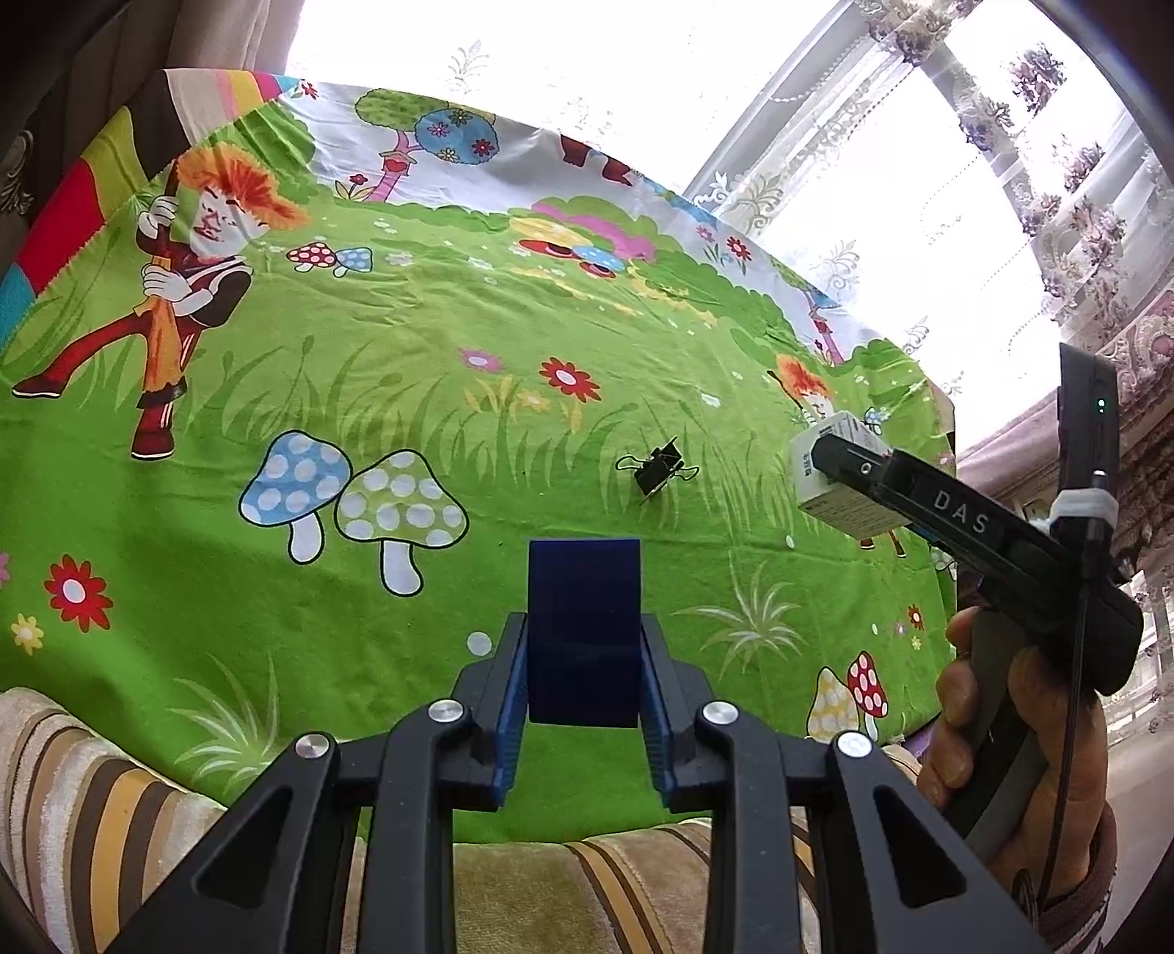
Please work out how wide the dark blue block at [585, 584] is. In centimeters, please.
Around 2.8 centimeters.

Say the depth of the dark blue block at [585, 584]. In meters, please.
Around 0.109 meters.

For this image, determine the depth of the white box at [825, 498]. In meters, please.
Around 0.194 meters.

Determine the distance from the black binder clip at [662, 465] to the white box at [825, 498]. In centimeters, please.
Around 9.1 centimeters.

